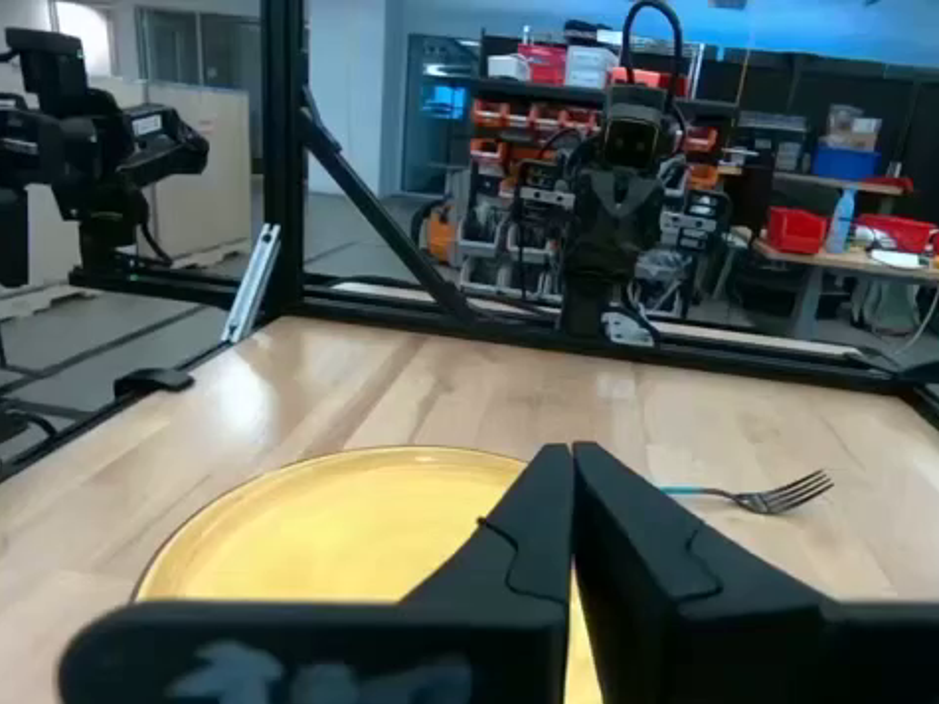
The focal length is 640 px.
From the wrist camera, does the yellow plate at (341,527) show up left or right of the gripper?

Left

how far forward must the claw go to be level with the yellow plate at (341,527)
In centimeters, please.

22.5 cm

